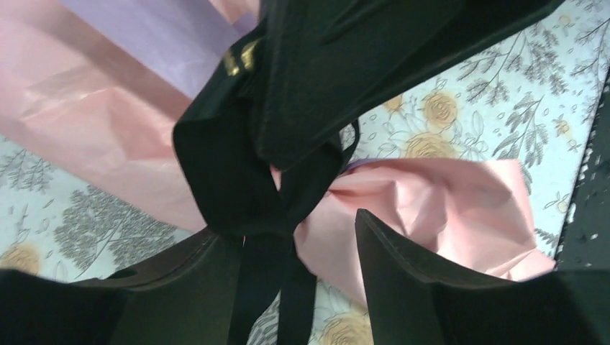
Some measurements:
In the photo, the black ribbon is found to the left of the gripper.
